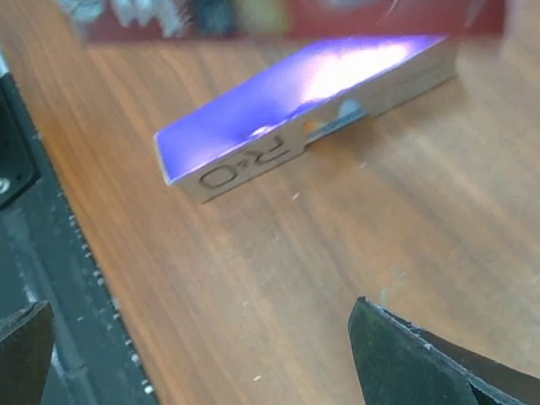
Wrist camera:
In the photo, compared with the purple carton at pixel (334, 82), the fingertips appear lower.
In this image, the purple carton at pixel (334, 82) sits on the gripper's right.
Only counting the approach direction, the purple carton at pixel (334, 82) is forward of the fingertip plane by 18 cm.
